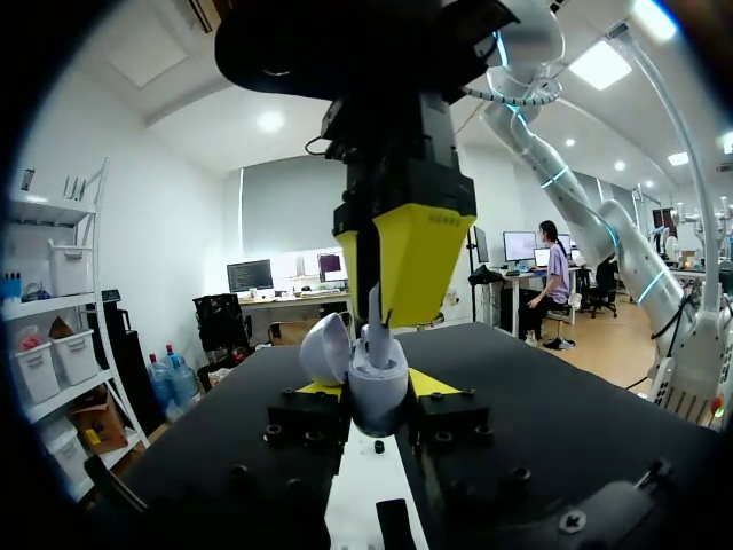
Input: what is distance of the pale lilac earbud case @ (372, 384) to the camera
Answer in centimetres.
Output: 8.0 cm.
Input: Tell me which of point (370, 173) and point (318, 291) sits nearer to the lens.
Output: Point (370, 173).
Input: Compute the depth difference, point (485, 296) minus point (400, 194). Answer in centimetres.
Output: 266.4 cm.
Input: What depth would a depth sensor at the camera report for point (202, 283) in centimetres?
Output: 221.4 cm.
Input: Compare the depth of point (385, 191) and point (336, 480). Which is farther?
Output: Point (336, 480).
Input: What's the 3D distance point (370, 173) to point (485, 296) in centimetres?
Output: 294.4 cm.
